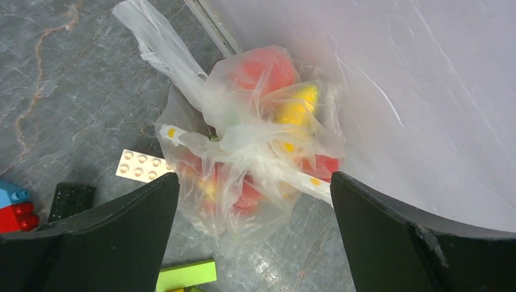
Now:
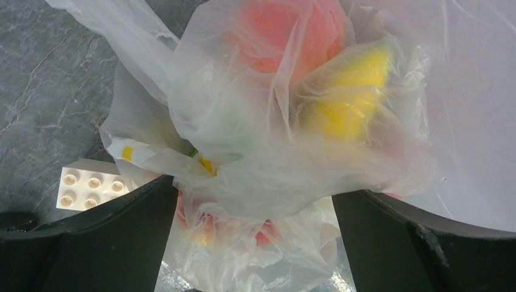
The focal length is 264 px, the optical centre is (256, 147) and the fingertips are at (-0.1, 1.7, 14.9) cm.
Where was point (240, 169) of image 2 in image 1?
[234, 127]
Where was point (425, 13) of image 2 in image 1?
[335, 69]
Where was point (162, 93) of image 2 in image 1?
[196, 100]
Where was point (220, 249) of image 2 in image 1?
[221, 192]
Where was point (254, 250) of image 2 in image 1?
[241, 193]
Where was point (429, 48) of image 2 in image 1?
[340, 87]
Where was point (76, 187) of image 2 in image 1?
[130, 162]
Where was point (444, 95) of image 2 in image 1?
[352, 112]
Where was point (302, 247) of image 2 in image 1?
[269, 193]
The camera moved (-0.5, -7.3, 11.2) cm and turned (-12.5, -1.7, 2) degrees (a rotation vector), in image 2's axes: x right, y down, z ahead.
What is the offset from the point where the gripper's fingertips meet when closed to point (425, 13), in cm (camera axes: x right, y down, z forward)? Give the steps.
In image 1: (335, 69)
Lens distortion: small
With the camera's turn undone = (335, 69) rotated by (12.5, 1.7, -2) degrees = (348, -4)
Disparity in x = 348 − 425 = -77 px
Pixels from centre = 348 − 256 = 92 px
Depth = (focal length × move right − pixels from centre × move ahead) ÷ disparity = (264 × (-0.5) − 92 × 11.2) ÷ (-77) = (-132 − 1030.4) ÷ (-77) = -1162.4 ÷ (-77) = 15.1 cm
Right of the camera = (x − centre x) × depth ÷ focal length = (425 − 256) × 15.1 ÷ 264 = 9.7 cm
Down from the camera = (y − centre y) × depth ÷ focal length = (13 − 147) × 15.1 ÷ 264 = -7.7 cm
From the fingertips = (right, down, depth) − fingertips = (9.7, -7.7, 15.1) − (-0.1, 1.7, 14.9) = (9.8, -9.4, 0.2) cm
Between the fingers? no
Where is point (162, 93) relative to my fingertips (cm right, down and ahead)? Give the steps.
In image 1: (196, 100)
Lens distortion: small
With the camera's turn undone = (196, 100) rotated by (12.5, 1.7, -2) degrees = (198, 40)
Disparity in y = 40 − 93 = -53 px
Pixels from centre = 40 − 147 = -107 px
Depth = (focal length × move down − pixels from centre × move ahead) ÷ disparity = (264 × (-7.3) − (-107) × 11.2) ÷ (-53) = (-1927.2 − (-1198.4)) ÷ (-53) = -728.8 ÷ (-53) = 13.8 cm
Right of the camera = (x − centre x) × depth ÷ focal length = (162 − 256) × 13.8 ÷ 264 = -4.9 cm
Down from the camera = (y − centre y) × depth ÷ focal length = (93 − 147) × 13.8 ÷ 264 = -2.8 cm
From the fingertips = (right, down, depth) − fingertips = (-4.9, -2.8, 13.8) − (-0.1, 1.7, 14.9) = (-4.8, -4.5, -1.1) cm
Between the fingers? no
